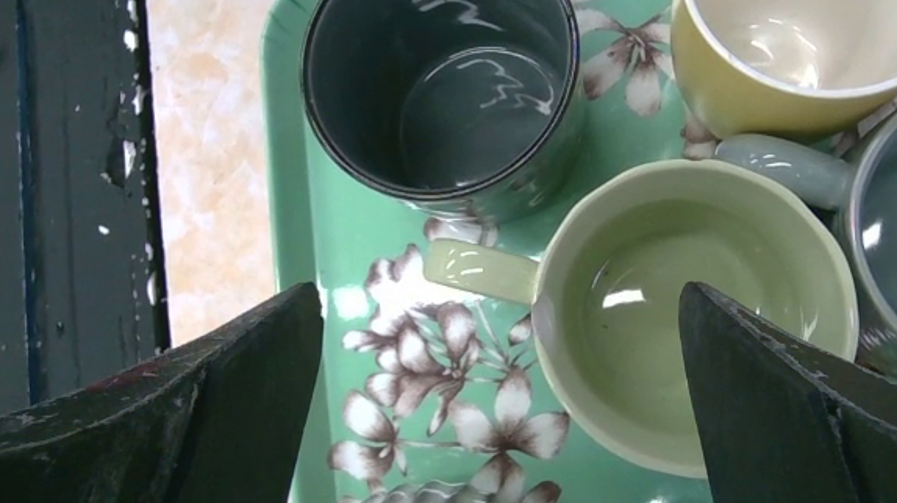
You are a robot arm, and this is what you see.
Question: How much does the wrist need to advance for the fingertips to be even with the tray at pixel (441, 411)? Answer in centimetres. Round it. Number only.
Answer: 4

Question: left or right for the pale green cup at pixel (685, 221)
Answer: right

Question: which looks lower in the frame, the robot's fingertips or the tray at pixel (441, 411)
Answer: the tray at pixel (441, 411)

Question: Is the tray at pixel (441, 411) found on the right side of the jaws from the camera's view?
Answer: no

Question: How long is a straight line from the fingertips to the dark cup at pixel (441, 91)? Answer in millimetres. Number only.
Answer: 158

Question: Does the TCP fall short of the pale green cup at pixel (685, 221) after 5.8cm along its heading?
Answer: yes

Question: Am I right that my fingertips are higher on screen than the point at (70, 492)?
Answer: yes

